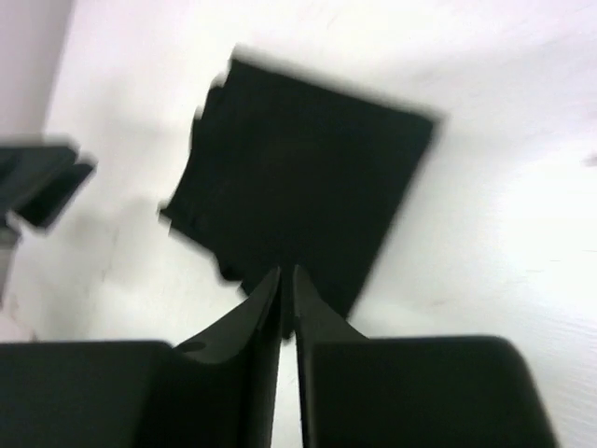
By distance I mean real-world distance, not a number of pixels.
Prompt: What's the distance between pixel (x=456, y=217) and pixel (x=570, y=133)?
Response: The vector from pixel (x=456, y=217) to pixel (x=570, y=133) has a length of 2.9 inches.

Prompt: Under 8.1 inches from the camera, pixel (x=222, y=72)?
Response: No

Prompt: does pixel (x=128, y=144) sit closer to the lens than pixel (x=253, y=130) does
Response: No

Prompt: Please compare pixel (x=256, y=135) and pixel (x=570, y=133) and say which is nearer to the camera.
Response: Between pixel (x=256, y=135) and pixel (x=570, y=133), the one more in the foreground is pixel (x=570, y=133).

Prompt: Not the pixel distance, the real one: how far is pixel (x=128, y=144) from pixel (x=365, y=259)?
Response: The straight-line distance between pixel (x=128, y=144) and pixel (x=365, y=259) is 13.9 inches.

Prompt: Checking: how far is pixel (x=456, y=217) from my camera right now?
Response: By my estimate, pixel (x=456, y=217) is 8.9 inches from the camera.

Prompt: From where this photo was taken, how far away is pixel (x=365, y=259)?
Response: The estimated depth of pixel (x=365, y=259) from the camera is 9.9 inches.

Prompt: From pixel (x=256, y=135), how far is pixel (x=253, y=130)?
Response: The estimated distance from pixel (x=253, y=130) to pixel (x=256, y=135) is 0.3 inches.

